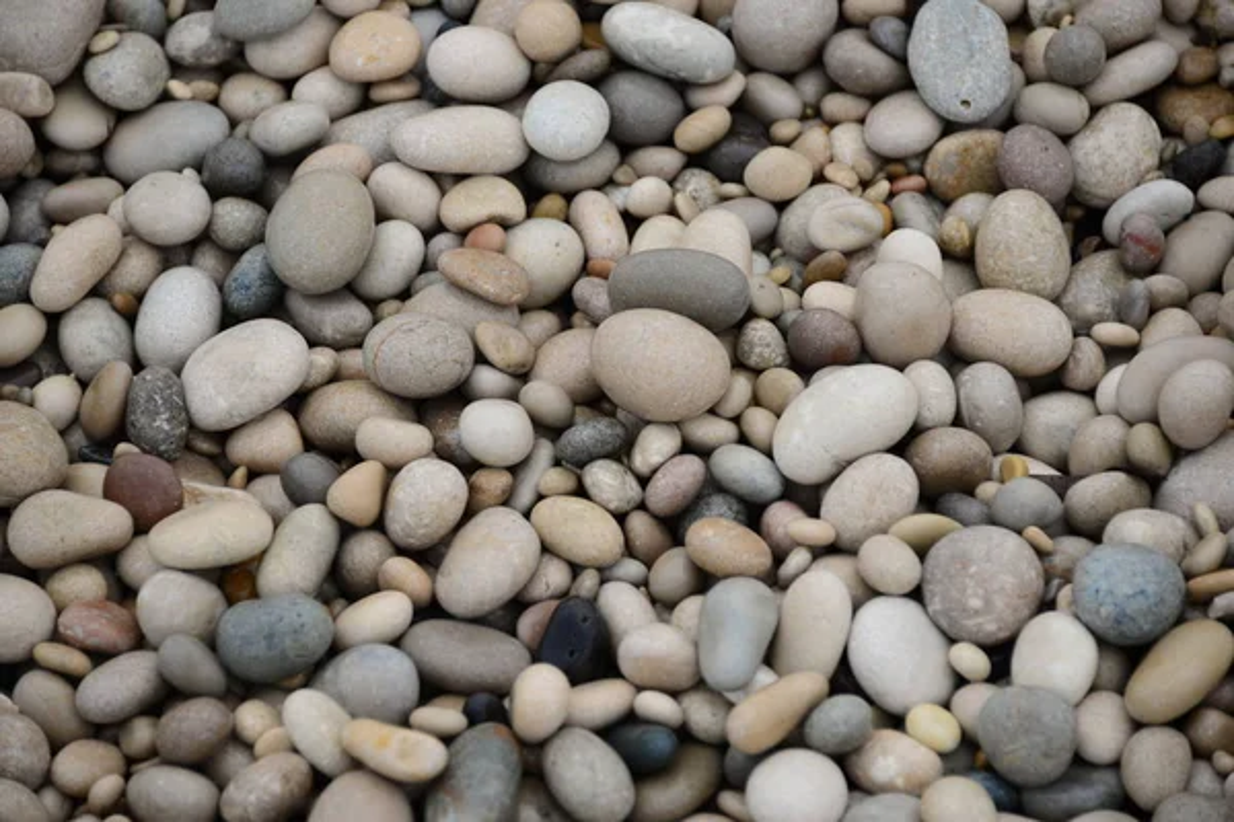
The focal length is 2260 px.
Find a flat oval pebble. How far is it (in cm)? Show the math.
Location: (681, 286)
Edges: (609, 274), (749, 296)
Size in pixels = √((749 - 609)² + (296 - 274)²) = 142 px
Actual size ≈ 4.6 cm
Distance from the camera = focal length · actual size / size in pixels = 2260 · 4.6 / 142 = 73.2 cm
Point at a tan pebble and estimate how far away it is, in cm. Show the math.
Location: (774, 712)
Edges: (731, 742), (825, 677)
Size in pixels = √((825 - 731)² + (742 - 677)²) = 114 px
Actual size ≈ 3.3 cm
Distance from the camera = focal length · actual size / size in pixels = 2260 · 3.3 / 114 = 65.4 cm
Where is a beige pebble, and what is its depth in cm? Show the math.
Location: (395, 751)
Edges: (344, 734), (445, 767)
Size in pixels = √((445 - 344)² + (767 - 734)²) = 106 px
Actual size ≈ 3.0 cm
Distance from the camera = focal length · actual size / size in pixels = 2260 · 3.0 / 106 = 64.0 cm
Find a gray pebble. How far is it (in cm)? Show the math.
Location: (274, 638)
Edges: (219, 650), (332, 623)
Size in pixels = √((332 - 219)² + (650 - 623)²) = 116 px
Actual size ≈ 3.4 cm
Distance from the camera = focal length · actual size / size in pixels = 2260 · 3.4 / 116 = 66.2 cm
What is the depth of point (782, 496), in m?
0.725
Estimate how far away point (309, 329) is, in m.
0.765
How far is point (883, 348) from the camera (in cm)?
74.2
